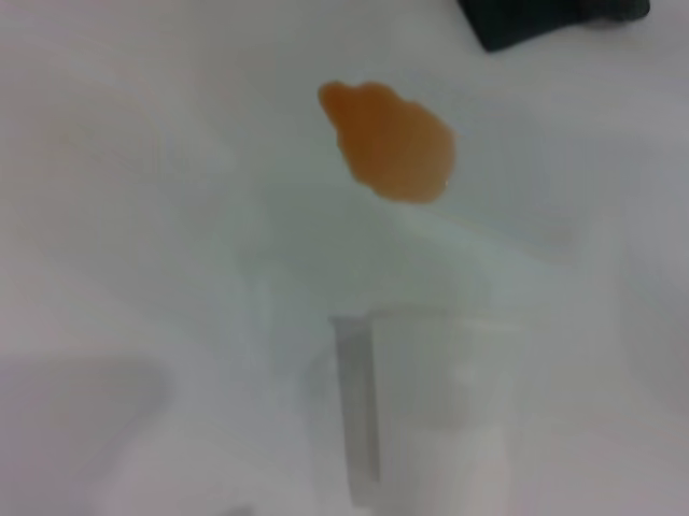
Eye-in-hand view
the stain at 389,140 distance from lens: 354 millimetres
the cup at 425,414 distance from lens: 309 millimetres
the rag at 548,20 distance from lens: 398 millimetres
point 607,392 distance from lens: 334 millimetres
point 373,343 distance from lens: 315 millimetres
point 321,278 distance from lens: 320 millimetres
